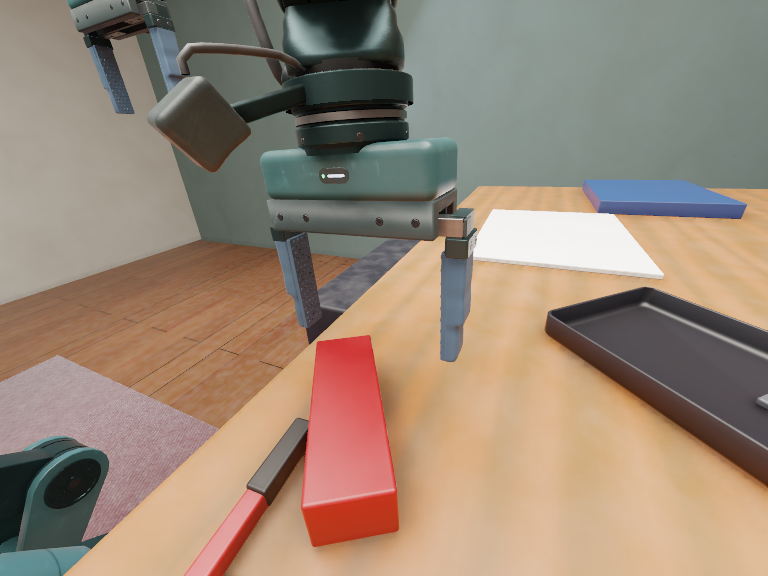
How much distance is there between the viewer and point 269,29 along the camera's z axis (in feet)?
6.970

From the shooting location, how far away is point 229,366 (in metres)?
1.436

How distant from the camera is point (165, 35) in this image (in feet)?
1.138

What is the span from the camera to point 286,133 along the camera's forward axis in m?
2.410

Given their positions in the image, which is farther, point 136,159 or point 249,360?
point 136,159

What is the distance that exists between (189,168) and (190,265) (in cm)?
104.4

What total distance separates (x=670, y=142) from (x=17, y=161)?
403.3 centimetres

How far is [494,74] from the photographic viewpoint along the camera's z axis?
1.715 metres

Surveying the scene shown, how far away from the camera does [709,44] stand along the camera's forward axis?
1.356 meters

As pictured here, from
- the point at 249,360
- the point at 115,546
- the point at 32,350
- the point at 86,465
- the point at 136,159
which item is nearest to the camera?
the point at 115,546

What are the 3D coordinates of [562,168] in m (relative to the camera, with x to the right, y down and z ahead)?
(1.024, -0.685, 1.767)

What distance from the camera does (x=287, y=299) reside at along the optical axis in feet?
6.617

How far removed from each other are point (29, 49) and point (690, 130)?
407.6 cm

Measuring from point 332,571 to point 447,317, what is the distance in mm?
138

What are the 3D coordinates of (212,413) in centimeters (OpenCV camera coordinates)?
(-66.1, 48.4, 118.8)

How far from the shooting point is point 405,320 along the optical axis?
13.37 inches

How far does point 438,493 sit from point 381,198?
0.167 meters

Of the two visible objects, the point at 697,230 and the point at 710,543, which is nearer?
the point at 710,543

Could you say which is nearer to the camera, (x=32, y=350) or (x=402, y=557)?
(x=402, y=557)

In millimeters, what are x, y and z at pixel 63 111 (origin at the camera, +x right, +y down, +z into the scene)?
(-2411, -1328, 2317)

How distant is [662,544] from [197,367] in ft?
5.437

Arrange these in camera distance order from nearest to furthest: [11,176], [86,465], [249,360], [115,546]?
1. [115,546]
2. [86,465]
3. [249,360]
4. [11,176]

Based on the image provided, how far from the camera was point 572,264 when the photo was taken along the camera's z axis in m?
0.433
